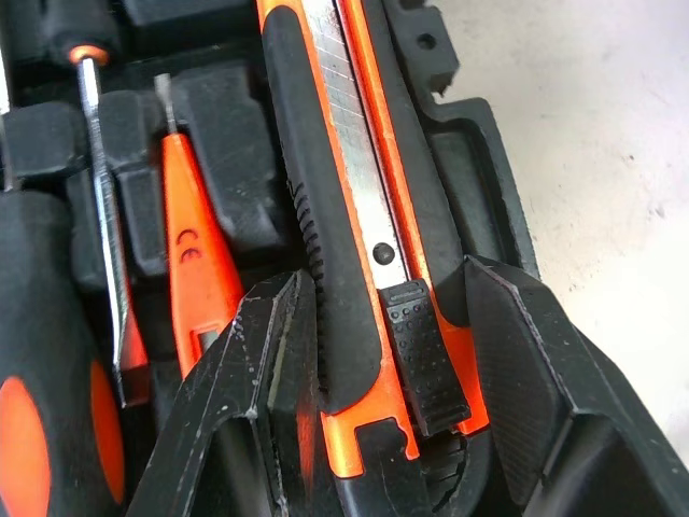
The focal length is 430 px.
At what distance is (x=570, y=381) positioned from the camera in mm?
60

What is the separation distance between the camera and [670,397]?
113mm

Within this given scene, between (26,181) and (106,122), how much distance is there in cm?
2.3

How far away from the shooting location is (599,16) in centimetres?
13.4

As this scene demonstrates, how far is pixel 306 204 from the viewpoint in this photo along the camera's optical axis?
9.9 cm

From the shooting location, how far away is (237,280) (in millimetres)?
100

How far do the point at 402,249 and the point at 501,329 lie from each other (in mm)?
28

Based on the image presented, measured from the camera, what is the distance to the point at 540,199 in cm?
12.3

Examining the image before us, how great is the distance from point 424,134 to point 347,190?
29 mm

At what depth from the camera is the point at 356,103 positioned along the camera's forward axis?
0.103 m

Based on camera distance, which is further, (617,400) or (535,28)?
(535,28)

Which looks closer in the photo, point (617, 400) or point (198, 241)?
point (617, 400)

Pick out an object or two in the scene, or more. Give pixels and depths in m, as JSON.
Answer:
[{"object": "slim orange tester", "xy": [199, 260], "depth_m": 0.097}, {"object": "black-and-orange utility knife", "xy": [350, 214], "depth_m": 0.097}]

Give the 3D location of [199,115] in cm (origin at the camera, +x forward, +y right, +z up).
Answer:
(10.3, -3.5, 3.5)

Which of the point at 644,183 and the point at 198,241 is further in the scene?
the point at 644,183

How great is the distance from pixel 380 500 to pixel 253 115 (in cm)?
9.2

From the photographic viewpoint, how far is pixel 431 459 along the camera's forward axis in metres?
0.092

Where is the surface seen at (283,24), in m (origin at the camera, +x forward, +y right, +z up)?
(0.105, -0.015, 0.059)
